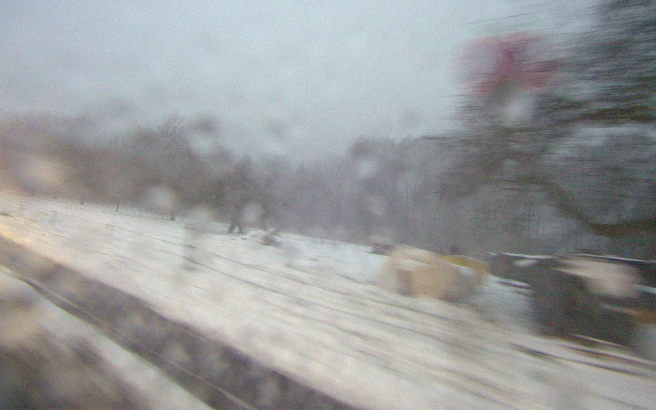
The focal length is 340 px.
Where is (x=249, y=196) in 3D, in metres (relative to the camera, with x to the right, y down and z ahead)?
(-5.54, -1.16, 23.47)

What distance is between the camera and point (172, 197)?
29325 mm

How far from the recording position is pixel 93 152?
35.3 meters

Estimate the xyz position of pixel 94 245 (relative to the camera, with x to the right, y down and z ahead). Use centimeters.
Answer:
(-463, 59, 666)

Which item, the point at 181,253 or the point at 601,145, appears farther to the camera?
the point at 181,253

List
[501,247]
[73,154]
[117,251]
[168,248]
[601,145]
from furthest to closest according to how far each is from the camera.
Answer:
[73,154] → [168,248] → [117,251] → [601,145] → [501,247]

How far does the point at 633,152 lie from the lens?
6.79 m

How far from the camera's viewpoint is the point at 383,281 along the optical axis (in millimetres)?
8880

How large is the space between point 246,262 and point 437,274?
16.2ft

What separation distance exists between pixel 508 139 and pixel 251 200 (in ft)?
73.1

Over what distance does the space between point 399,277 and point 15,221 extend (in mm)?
9793

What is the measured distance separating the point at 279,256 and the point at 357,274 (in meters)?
2.81

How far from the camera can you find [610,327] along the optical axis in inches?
210

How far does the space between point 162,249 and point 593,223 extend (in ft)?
31.7

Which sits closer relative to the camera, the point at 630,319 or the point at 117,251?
the point at 630,319

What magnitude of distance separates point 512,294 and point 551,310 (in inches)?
270

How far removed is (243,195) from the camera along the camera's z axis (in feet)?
77.9

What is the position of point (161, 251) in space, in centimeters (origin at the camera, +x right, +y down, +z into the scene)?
(-360, 77, 724)

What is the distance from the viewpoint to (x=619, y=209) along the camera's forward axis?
23.1ft

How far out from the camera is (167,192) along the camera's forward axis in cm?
2957

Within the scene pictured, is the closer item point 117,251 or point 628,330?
point 628,330

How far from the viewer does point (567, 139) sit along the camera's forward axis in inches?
153

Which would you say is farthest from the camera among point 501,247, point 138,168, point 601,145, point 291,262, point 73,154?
point 73,154
